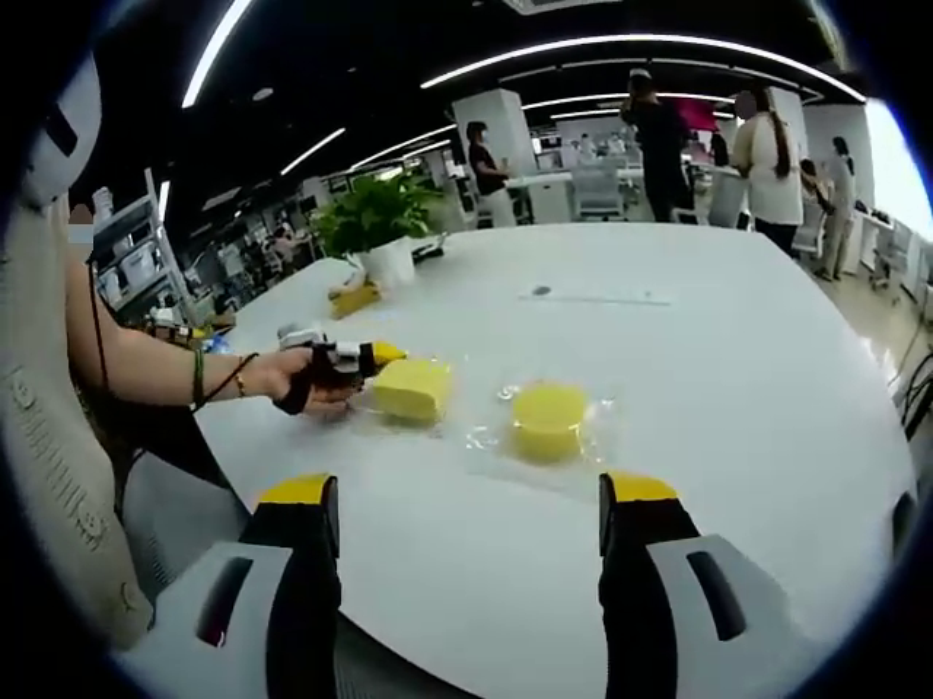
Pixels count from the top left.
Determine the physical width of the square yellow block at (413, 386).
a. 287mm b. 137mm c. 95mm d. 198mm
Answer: c
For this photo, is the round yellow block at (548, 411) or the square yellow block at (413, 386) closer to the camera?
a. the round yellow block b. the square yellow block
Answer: a
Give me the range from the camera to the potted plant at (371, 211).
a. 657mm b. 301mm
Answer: a
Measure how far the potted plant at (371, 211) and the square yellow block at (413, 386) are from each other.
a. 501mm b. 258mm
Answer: a
